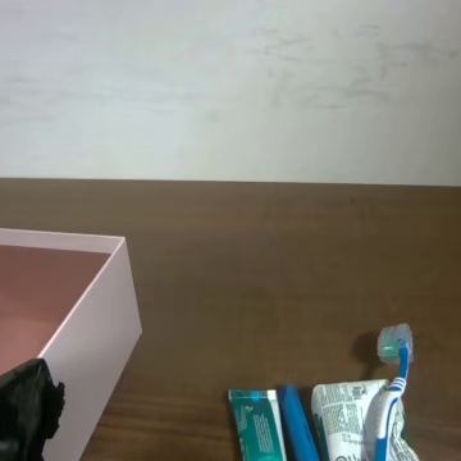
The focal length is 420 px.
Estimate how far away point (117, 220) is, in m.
0.52
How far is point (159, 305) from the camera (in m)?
0.38
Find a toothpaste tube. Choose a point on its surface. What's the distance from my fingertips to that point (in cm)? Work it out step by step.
Where the fingertips would meet: at (251, 381), depth ≈ 9.5 cm
Toothpaste tube: at (254, 404), depth ≈ 27.6 cm
Ahead = object depth - fingertip depth = 27.6 - 9.5 = 18.1 cm
Right of the fingertips ≈ 0.1 cm
Down from the fingertips ≈ 8.2 cm
Total distance = √(ahead² + right² + down²) = √(18.1² + 0.1² + 8.2²) = 19.9 cm
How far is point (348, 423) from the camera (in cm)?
24.0
